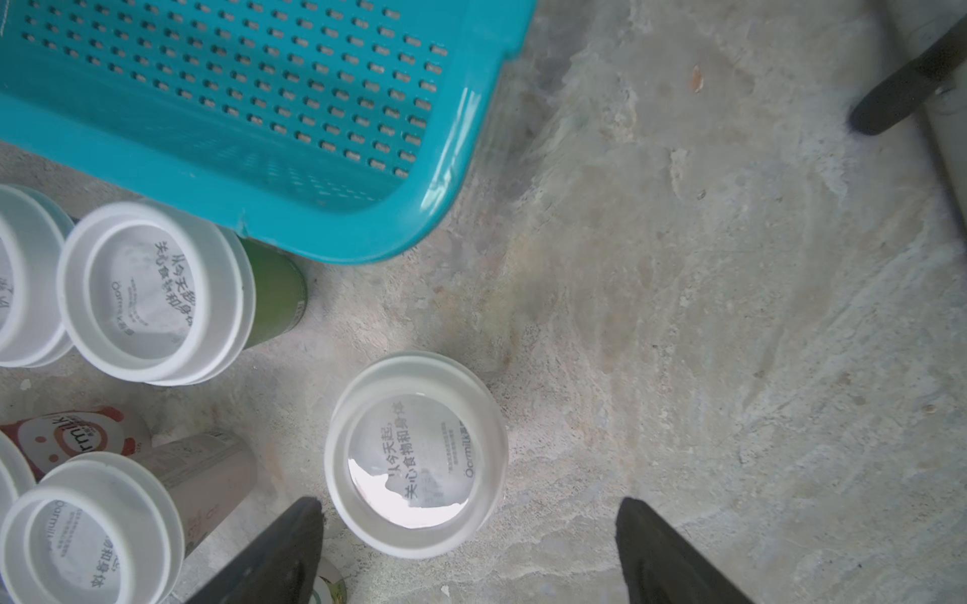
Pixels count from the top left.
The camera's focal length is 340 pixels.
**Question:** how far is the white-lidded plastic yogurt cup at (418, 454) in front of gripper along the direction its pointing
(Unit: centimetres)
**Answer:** roughly 4.4 centimetres

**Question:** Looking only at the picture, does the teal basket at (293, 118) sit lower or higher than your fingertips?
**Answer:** higher

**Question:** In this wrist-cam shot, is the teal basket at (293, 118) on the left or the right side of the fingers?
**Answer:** left

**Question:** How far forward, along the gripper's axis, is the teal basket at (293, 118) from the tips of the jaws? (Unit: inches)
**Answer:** roughly 6.3 inches

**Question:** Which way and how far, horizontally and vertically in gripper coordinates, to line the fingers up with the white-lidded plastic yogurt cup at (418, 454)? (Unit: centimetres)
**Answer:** left: 2.3 centimetres, down: 2.7 centimetres

